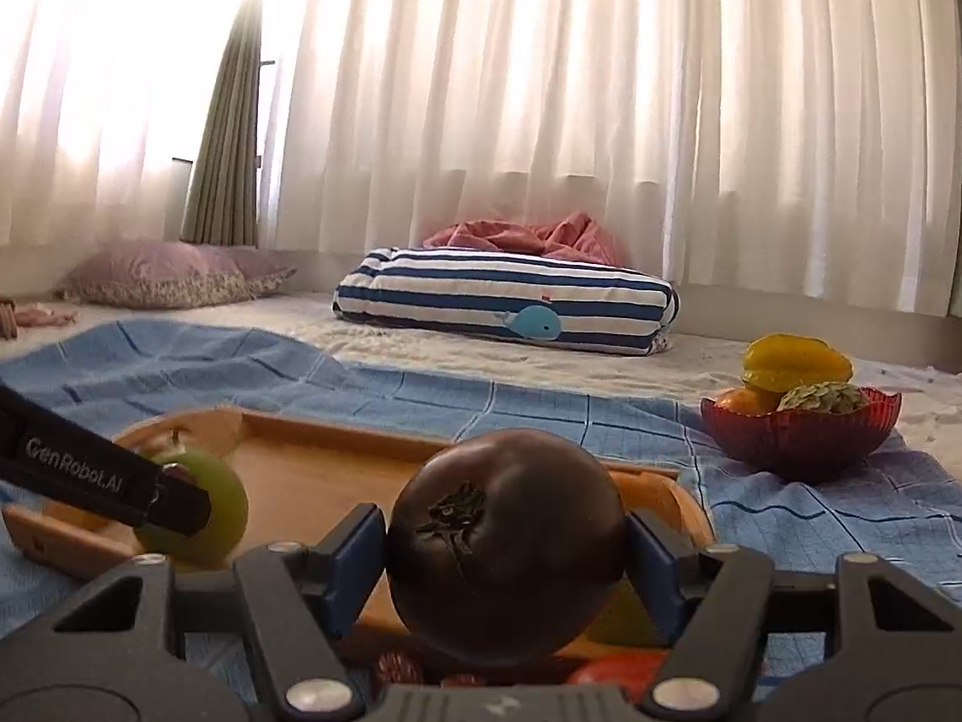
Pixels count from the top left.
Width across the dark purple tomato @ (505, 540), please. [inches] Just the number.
2.0
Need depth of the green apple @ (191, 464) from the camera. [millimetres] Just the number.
263
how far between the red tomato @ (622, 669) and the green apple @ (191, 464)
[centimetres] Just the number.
20.5
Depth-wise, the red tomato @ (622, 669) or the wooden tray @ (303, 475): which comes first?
red tomato
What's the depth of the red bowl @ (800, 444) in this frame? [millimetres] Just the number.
527
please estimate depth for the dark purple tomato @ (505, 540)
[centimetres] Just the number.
12.0
